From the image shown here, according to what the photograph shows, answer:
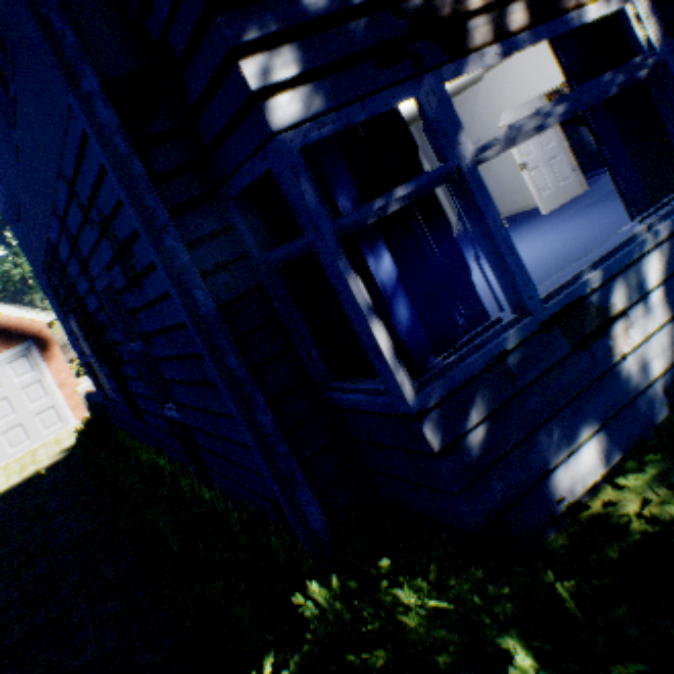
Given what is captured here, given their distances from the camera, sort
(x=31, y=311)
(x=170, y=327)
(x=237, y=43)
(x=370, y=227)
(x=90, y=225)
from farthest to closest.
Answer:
(x=31, y=311) → (x=90, y=225) → (x=170, y=327) → (x=370, y=227) → (x=237, y=43)

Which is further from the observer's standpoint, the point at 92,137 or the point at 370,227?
the point at 92,137

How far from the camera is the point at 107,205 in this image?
15.1 ft

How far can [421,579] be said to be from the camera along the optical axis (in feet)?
12.2

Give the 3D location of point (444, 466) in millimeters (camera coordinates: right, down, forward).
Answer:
(558, 664, 3559)

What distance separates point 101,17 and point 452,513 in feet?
12.1

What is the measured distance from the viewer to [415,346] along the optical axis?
12.0ft

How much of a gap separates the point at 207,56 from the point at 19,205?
7268 mm

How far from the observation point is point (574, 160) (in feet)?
43.7

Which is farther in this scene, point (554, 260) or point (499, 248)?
point (554, 260)

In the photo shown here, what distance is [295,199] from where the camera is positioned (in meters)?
3.37

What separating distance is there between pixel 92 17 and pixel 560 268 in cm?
700

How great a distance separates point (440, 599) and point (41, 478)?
15362 millimetres

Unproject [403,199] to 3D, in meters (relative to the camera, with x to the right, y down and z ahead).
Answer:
(0.36, -0.78, 3.58)

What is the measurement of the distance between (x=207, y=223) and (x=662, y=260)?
3.03 m

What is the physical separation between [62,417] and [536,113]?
1660 cm

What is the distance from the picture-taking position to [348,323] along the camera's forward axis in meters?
4.24

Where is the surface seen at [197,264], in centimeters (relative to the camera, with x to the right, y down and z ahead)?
(-91, -48, 418)

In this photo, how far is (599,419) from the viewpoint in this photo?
13.3ft

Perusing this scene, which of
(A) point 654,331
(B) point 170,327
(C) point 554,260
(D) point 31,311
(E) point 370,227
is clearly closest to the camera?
(E) point 370,227

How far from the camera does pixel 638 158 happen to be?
494 cm

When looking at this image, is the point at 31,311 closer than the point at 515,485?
No

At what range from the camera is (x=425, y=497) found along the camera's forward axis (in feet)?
12.9
